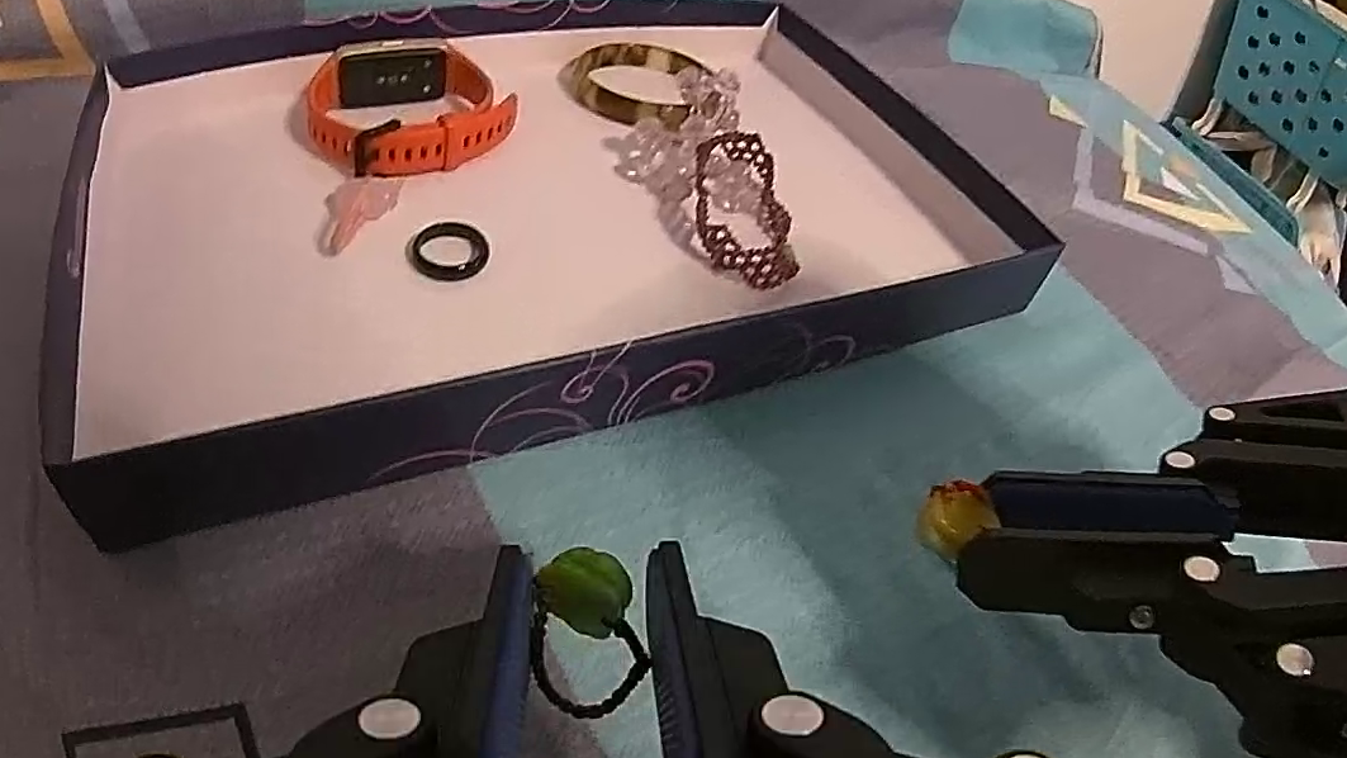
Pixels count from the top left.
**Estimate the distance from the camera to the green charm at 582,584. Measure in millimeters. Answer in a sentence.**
The range from the camera to the green charm at 582,584 is 122 mm.

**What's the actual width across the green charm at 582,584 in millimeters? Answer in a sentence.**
The width across the green charm at 582,584 works out to 15 mm.

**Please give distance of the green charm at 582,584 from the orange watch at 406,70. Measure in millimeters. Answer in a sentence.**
From the green charm at 582,584 to the orange watch at 406,70 it is 213 mm.

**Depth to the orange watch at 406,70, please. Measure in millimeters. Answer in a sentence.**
In camera coordinates, the orange watch at 406,70 has a depth of 265 mm.

